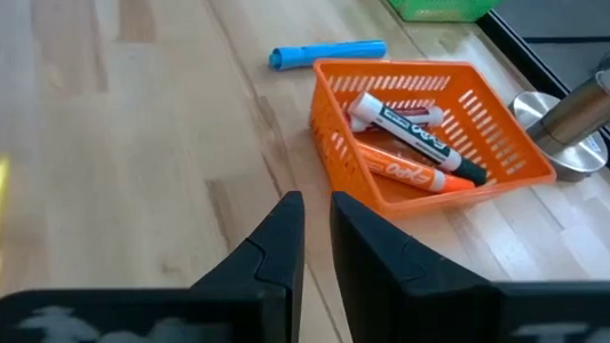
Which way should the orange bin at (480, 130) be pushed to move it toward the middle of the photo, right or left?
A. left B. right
A
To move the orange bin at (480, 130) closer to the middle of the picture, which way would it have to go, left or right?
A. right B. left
B
